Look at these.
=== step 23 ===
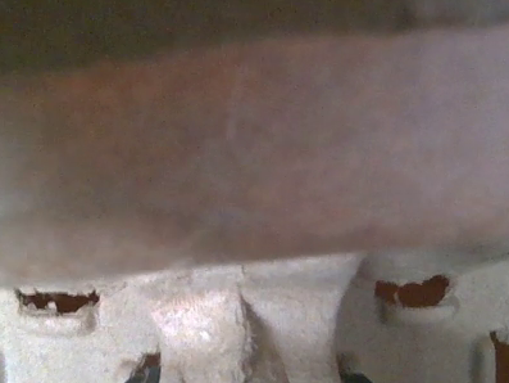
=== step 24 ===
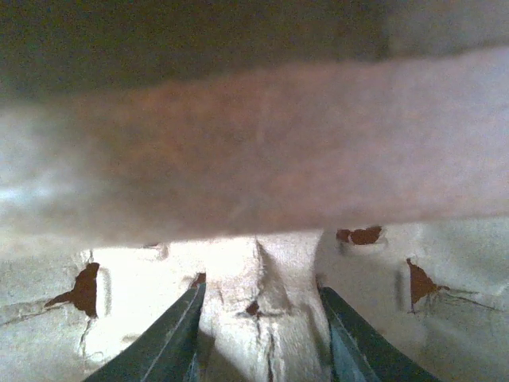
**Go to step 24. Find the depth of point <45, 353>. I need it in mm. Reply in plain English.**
The estimated depth of point <45, 353> from the camera is 114 mm.

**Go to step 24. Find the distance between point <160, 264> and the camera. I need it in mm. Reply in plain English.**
Point <160, 264> has a depth from the camera of 112 mm.

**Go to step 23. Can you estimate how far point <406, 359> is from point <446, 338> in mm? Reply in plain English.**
Measured point to point, point <446, 338> and point <406, 359> are 11 mm apart.

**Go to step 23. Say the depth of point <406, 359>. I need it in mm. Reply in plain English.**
The depth of point <406, 359> is 120 mm.

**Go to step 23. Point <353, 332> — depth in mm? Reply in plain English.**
Point <353, 332> sits 118 mm from the camera.

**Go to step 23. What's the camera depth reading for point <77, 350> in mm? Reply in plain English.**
Relative to the camera, point <77, 350> sits at a depth of 113 mm.

